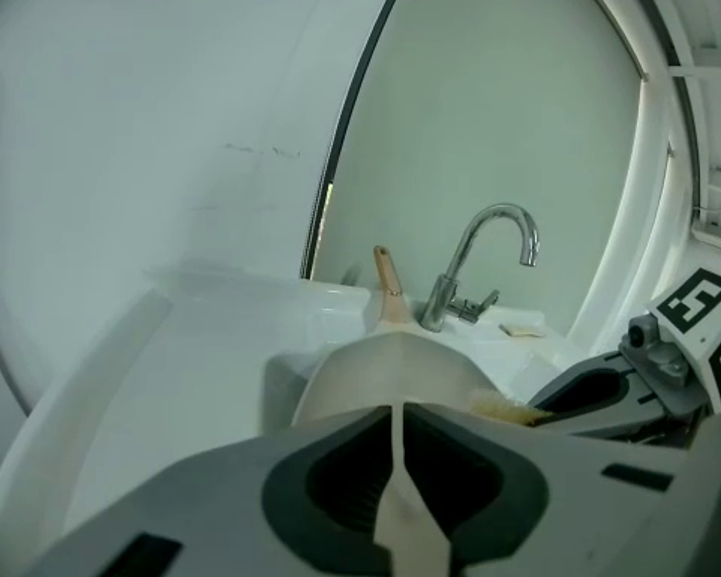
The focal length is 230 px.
Which one is farther, camera-wise: the spot at 507,411 or the spot at 296,129? the spot at 296,129
Which is nearer to us in this shot, the spot at 415,429 or the spot at 486,128? the spot at 415,429
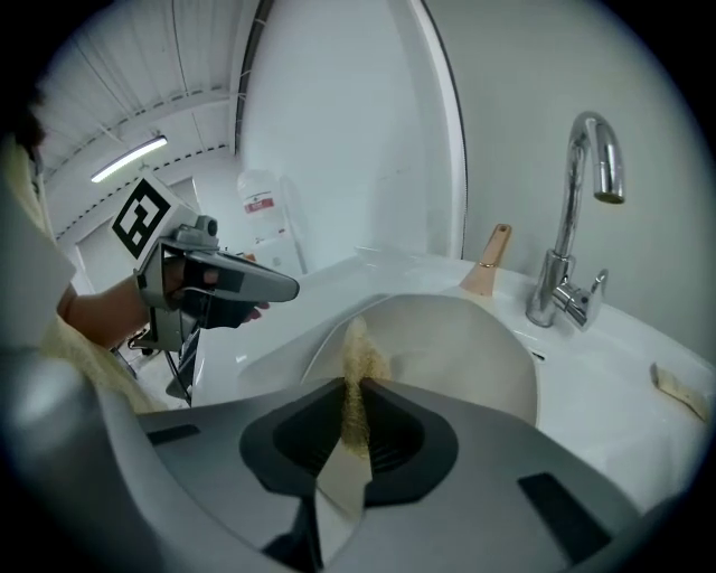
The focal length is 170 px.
Which one is farther, camera-wise: the spot at 356,290 or the spot at 279,275? the spot at 356,290
Which is nearer to us in this shot, the spot at 344,202 or the spot at 241,360? the spot at 241,360
